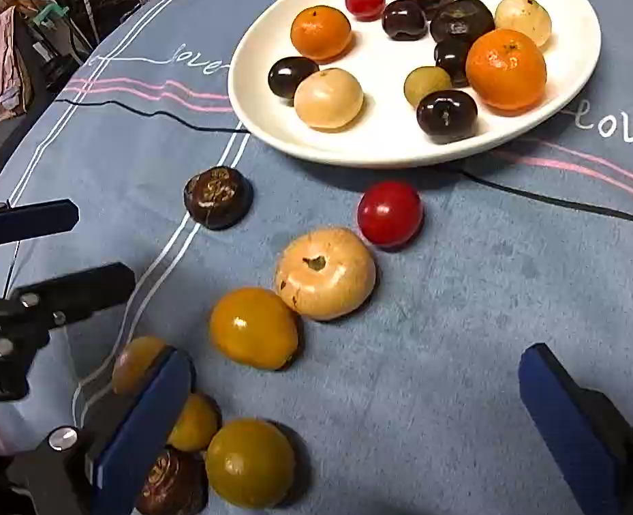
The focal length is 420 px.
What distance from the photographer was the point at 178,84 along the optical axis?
34.7 centimetres

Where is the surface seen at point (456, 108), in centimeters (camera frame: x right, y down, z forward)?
(7.0, -7.5, 19.4)

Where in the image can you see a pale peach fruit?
(325,273)

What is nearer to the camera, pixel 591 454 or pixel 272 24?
pixel 591 454

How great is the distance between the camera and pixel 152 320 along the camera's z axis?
0.241 m

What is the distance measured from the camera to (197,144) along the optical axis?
0.305 metres

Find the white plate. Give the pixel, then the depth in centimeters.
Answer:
(574, 60), 19.1 centimeters

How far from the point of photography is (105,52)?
0.468m

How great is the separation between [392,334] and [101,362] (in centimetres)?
18.6

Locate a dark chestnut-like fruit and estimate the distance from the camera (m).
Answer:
[217,197], 0.245 m

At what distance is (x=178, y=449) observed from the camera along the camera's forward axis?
183 mm

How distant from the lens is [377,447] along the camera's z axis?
0.163 meters

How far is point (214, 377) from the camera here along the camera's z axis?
0.684 feet

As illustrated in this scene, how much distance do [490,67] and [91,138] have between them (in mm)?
372

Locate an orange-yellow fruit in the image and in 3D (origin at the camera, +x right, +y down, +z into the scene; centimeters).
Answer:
(255, 328), at (-2.7, 3.1, 18.3)

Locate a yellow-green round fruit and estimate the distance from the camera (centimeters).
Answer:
(250, 463), 15.2 centimeters

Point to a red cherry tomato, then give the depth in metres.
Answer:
(390,213), 0.191 metres

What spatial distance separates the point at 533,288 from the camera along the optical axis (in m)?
0.169

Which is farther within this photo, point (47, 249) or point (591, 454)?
point (47, 249)

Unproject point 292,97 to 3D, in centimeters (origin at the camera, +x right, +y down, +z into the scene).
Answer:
(-1.7, -10.3, 25.9)

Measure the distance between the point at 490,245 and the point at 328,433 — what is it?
0.377 feet

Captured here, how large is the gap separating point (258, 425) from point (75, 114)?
435 mm
